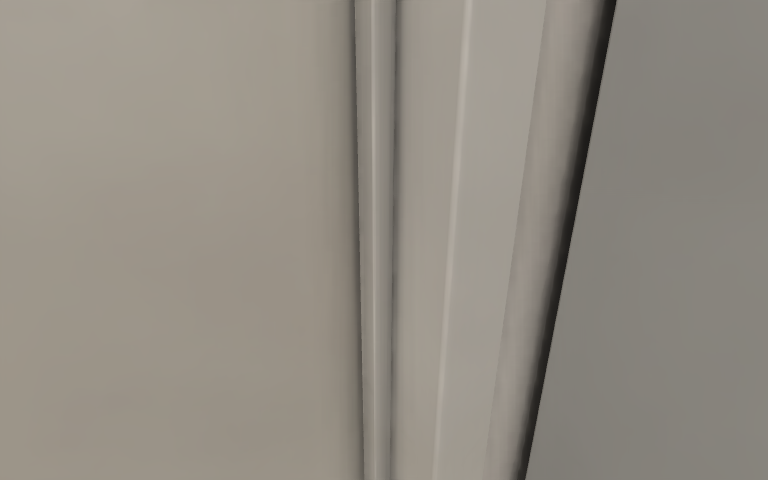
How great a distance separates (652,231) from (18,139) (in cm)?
31.3

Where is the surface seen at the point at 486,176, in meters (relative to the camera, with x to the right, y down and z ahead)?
(0.054, -0.034, 0.161)

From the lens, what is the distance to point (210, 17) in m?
0.145

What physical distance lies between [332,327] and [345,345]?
0.022 m

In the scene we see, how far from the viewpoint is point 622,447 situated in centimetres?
21.1

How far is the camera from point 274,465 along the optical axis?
0.229 metres

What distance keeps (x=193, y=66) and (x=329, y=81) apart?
0.229 ft

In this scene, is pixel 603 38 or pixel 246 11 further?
pixel 603 38

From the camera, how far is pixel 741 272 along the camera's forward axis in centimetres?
15.2

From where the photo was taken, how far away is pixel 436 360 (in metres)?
0.186

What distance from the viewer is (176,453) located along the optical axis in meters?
0.187

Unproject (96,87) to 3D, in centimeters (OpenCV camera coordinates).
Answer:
(-12.3, -6.5, 13.0)

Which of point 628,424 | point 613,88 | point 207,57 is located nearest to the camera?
point 207,57

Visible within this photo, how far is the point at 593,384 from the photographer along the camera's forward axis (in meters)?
0.222

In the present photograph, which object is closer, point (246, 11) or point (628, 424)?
point (246, 11)

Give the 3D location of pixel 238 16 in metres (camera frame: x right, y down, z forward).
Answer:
(-0.072, -0.111, 0.150)

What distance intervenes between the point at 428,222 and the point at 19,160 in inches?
7.15

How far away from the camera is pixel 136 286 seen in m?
0.155

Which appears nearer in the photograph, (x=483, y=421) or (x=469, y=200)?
(x=469, y=200)

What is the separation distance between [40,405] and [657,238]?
337 millimetres

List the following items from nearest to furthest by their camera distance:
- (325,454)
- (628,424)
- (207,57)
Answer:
(207,57)
(628,424)
(325,454)

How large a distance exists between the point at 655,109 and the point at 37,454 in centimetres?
37.0

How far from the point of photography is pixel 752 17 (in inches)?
5.41
